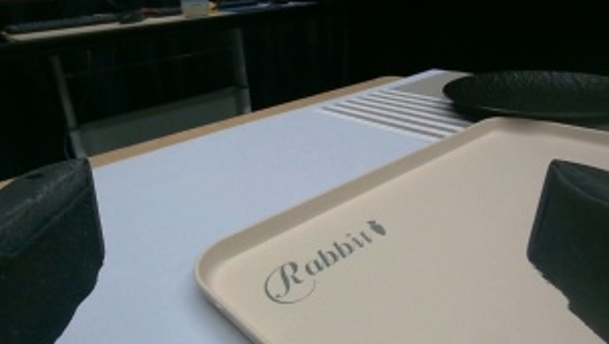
Is point (199, 184) in front of point (338, 216), as seen from the camera?
1. Yes
2. No
Answer: 2
What distance is point (288, 216) from the camera at?
1. 49 cm
2. 31 cm
3. 80 cm
Answer: 2
Check: point (483, 182) nearer than 56 cm to camera?
1. No
2. Yes
Answer: 2
How far does point (199, 184) sit from point (155, 260)?
1. 12 cm
2. 21 cm
Answer: 1
Which is farther out, point (218, 71) or point (155, 260)?
1. point (155, 260)
2. point (218, 71)
Answer: 2
How much distance separates the camera from point (507, 103)?
1. 106 cm
2. 53 cm
Answer: 2
